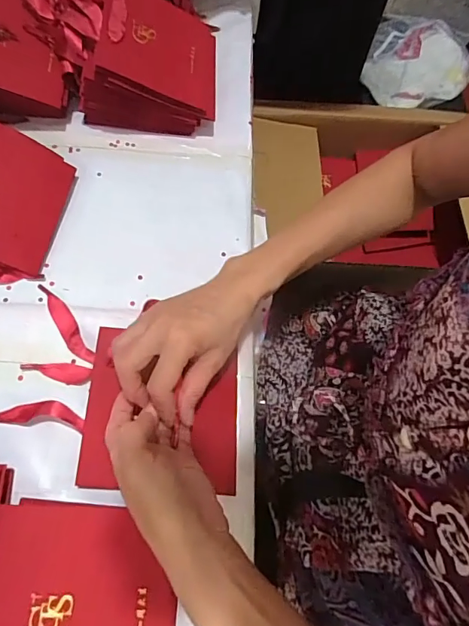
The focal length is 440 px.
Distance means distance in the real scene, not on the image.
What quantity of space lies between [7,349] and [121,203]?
0.675 feet

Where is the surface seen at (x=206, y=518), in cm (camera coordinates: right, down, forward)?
(-2.0, 12.9, 30.5)

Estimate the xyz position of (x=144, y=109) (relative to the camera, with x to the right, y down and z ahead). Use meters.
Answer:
(-0.109, -0.245, 0.492)

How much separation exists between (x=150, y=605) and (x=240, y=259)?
0.277 m

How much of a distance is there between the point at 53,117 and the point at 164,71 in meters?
0.165

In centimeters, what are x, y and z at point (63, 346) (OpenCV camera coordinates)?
(-17.4, 3.2, 44.0)

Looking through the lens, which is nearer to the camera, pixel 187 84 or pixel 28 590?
pixel 28 590

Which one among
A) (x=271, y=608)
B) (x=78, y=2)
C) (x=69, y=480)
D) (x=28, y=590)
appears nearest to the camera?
(x=271, y=608)

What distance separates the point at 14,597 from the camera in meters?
0.346

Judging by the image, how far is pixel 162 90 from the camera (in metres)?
0.473

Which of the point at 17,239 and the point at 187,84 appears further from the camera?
the point at 187,84

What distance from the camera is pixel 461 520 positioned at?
0.828ft

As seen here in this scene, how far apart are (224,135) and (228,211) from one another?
114 millimetres

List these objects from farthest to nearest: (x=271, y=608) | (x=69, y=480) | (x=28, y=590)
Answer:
(x=69, y=480) > (x=28, y=590) > (x=271, y=608)

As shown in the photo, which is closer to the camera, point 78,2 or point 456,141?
point 456,141

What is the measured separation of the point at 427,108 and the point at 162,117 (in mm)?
804

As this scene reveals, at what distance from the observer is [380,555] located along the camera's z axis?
0.404m

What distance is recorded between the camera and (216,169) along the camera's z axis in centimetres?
53.1

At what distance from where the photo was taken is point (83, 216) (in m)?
0.490

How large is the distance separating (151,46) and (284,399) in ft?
1.460

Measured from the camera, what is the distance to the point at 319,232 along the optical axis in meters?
0.406

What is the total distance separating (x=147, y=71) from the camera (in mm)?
464

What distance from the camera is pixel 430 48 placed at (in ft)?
3.507
